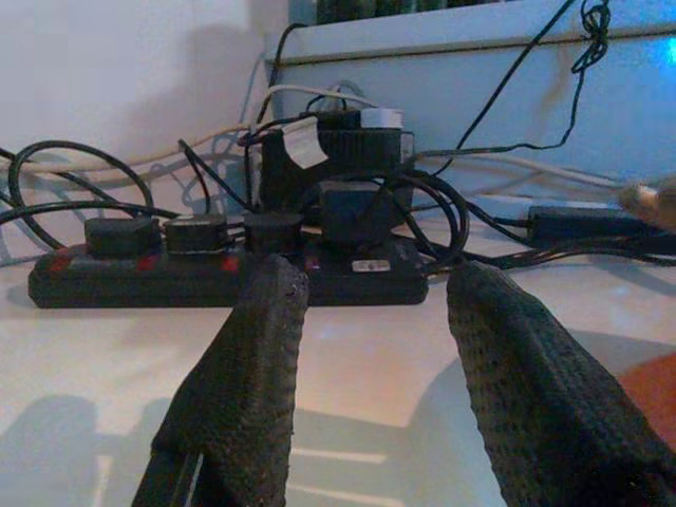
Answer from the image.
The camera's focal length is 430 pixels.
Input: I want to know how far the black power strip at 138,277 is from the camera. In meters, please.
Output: About 0.269 m.
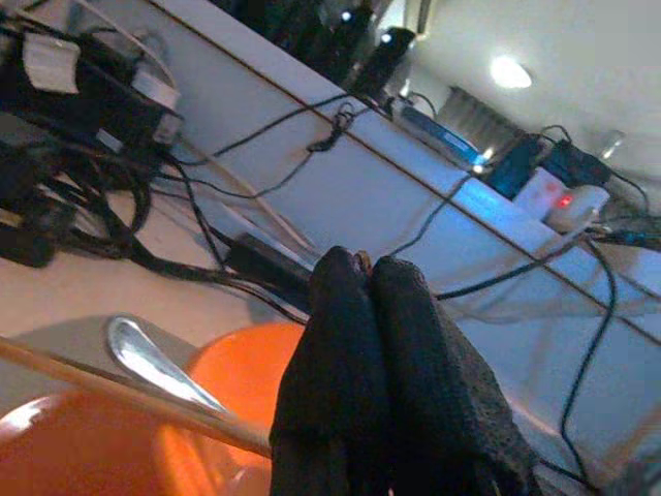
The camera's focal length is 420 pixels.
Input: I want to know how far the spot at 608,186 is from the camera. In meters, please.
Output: About 0.493 m.
